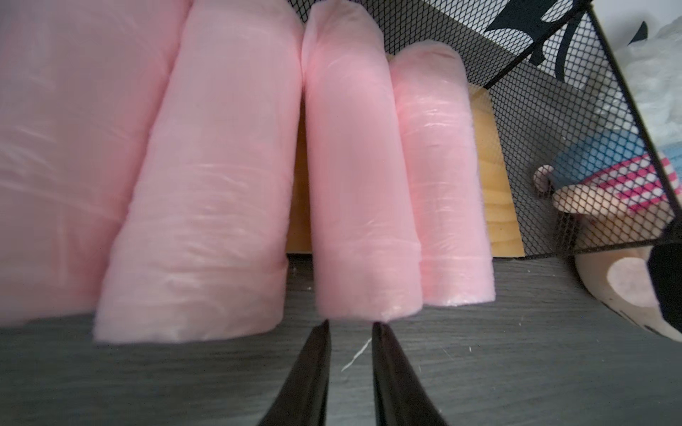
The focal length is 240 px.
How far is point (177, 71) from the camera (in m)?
0.086
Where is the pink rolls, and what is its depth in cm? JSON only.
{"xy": [354, 184], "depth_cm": 9.3}
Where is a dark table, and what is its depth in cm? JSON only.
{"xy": [517, 369], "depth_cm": 16.9}
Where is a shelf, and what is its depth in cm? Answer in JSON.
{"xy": [496, 207], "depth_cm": 18.8}
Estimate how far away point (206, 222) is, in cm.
6.9
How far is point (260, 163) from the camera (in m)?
0.083
